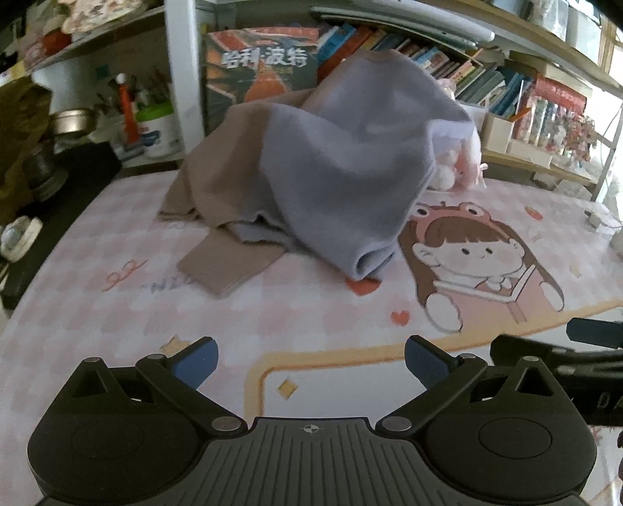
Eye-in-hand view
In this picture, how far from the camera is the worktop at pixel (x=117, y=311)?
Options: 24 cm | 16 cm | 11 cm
24 cm
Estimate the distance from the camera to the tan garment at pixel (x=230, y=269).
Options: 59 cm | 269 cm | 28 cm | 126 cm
28 cm
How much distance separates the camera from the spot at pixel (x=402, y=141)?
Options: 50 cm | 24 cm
24 cm
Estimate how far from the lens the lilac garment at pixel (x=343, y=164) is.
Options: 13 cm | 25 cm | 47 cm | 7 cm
25 cm
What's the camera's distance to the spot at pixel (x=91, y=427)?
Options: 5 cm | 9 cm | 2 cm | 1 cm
5 cm
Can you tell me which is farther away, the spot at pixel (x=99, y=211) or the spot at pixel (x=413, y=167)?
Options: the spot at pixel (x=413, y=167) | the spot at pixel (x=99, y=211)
the spot at pixel (x=99, y=211)
